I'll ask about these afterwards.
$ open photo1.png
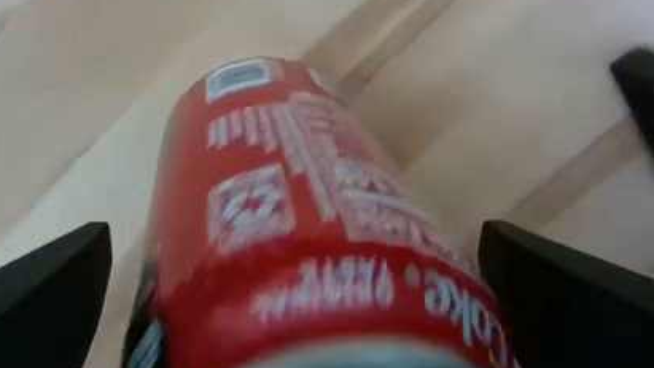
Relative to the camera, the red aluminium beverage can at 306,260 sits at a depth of 6.7 cm.
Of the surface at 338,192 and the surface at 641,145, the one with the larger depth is the surface at 641,145.
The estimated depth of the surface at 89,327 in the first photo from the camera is 9.2 cm.
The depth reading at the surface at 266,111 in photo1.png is 10.8 cm.
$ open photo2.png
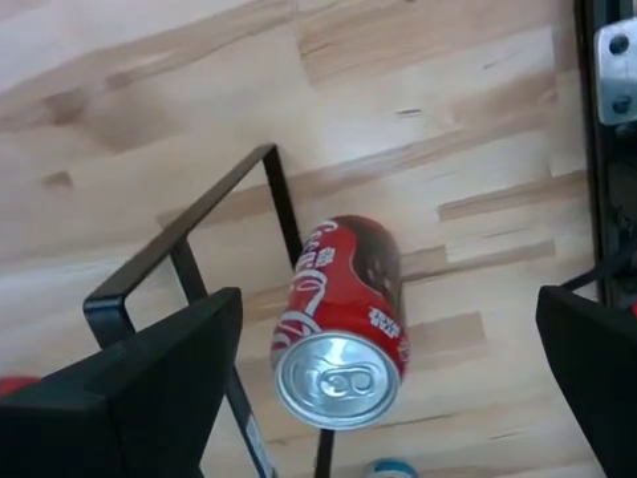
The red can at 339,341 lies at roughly 17.9 cm from the camera.
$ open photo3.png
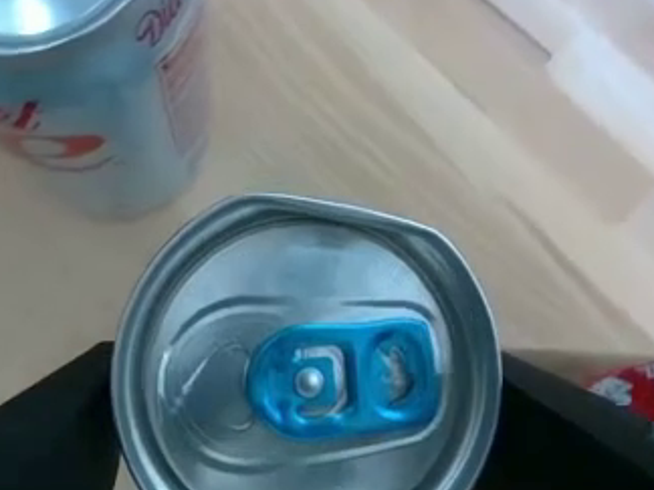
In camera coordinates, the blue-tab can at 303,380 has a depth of 8.4 cm.
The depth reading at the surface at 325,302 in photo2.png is 18.8 cm.
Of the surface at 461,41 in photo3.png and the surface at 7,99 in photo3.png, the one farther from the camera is the surface at 461,41 in photo3.png.
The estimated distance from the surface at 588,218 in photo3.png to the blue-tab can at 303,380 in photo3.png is 35.9 cm.
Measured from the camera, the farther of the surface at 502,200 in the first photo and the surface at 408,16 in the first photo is the surface at 502,200 in the first photo.
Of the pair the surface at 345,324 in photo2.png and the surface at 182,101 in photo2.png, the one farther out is the surface at 182,101 in photo2.png.
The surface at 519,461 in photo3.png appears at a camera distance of 8.8 cm.
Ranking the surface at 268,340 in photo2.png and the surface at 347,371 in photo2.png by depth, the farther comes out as the surface at 268,340 in photo2.png.
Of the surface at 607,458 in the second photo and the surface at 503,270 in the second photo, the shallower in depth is the surface at 607,458 in the second photo.
